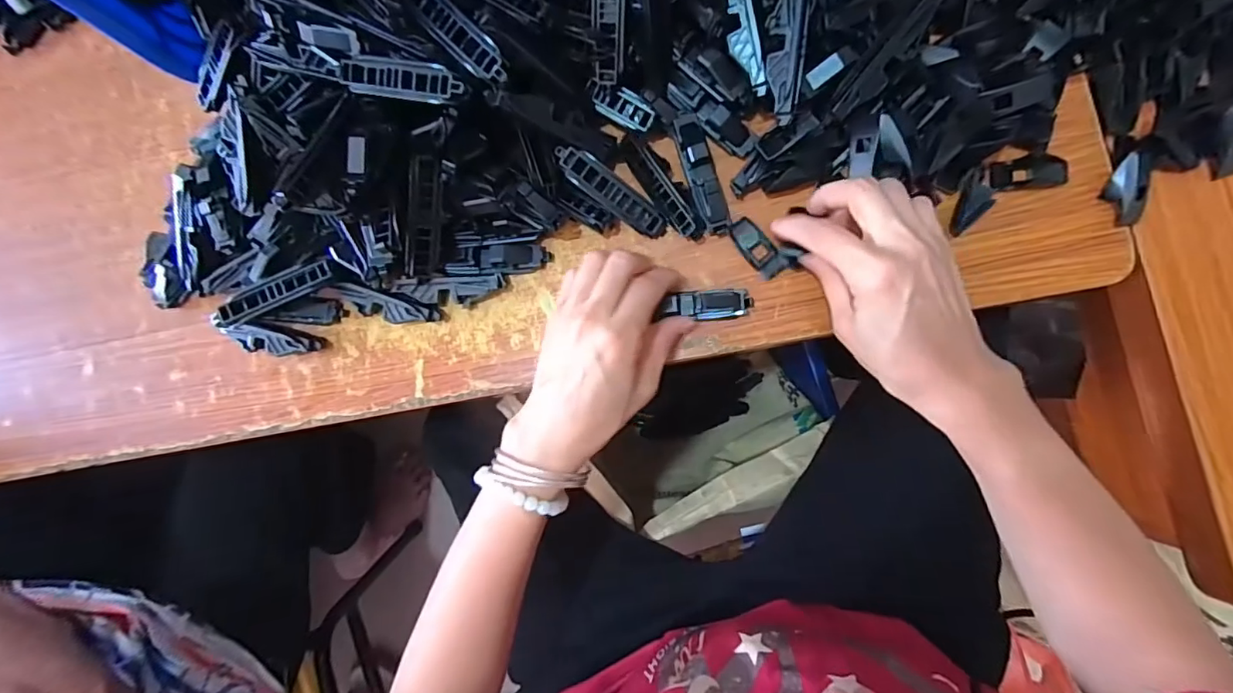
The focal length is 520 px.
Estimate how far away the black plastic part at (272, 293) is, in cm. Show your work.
Opposite edges: (211, 319), (331, 267)
Real span ~ 8.7 cm
Span in the image = sqrt((331 - 211)**2 + (319 - 267)**2) = 131 px
Depth = focal length * real span / span in the image = 520 * 8.7 / 131 = 34.5 cm
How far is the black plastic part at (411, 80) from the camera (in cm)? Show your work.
Opposite edges: (341, 72), (467, 88)
Real span ~ 7.2 cm
Span in the image = sqrt((467 - 341)**2 + (88 - 72)**2) = 127 px
Depth = focal length * real span / span in the image = 520 * 7.2 / 127 = 29.5 cm
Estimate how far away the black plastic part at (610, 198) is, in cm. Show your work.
Opposite edges: (557, 148), (664, 234)
Real span ~ 8.8 cm
Span in the image = sqrt((664 - 557)**2 + (234 - 148)**2) = 137 px
Depth = focal length * real span / span in the image = 520 * 8.8 / 137 = 33.4 cm
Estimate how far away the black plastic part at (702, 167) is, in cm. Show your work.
Opposite edges: (681, 114), (719, 233)
Real span ~ 8.1 cm
Span in the image = sqrt((719 - 681)**2 + (233 - 114)**2) = 125 px
Depth = focal length * real span / span in the image = 520 * 8.1 / 125 = 33.7 cm
